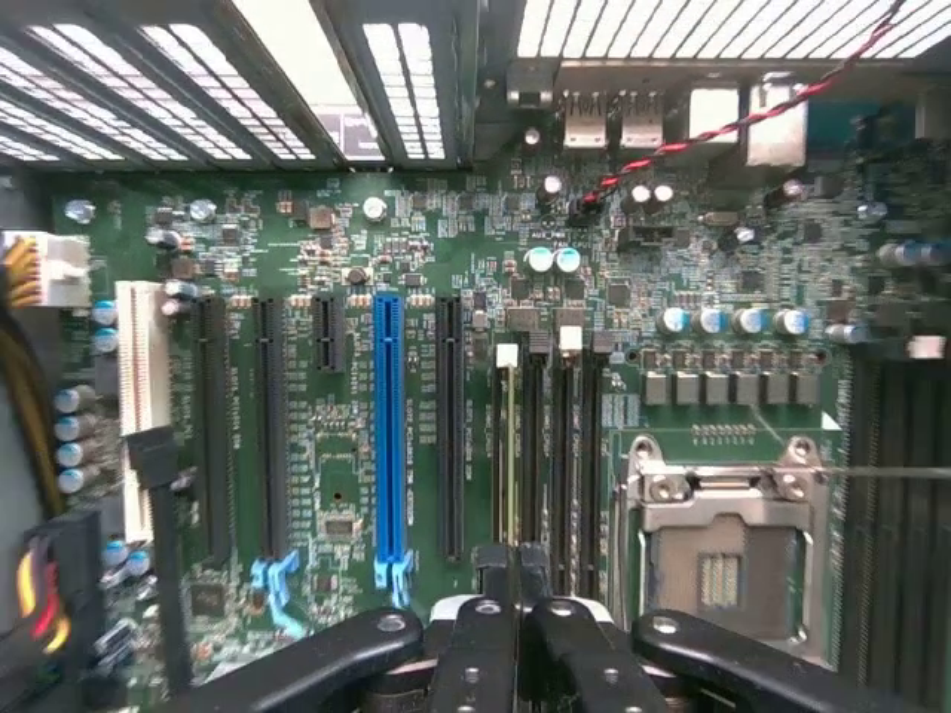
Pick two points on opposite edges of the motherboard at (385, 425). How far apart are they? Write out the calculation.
Actual span ~ 27.1 cm
Endpoints: (64, 445), (852, 396)
Span in pixels = sqrt((852 - 64)**2 + (445 - 396)**2) = 790 px
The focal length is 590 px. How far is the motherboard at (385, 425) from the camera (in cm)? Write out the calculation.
Distance = focal length * actual span / span in pixels = 590 * 27.1 / 790 = 20.2 cm
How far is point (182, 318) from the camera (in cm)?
19.9
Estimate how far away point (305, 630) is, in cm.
20.8
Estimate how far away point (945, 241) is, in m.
0.201
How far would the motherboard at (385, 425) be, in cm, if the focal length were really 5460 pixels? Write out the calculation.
Distance = focal length * actual span / span in pixels = 5460 * 27.1 / 790 = 187.3 cm
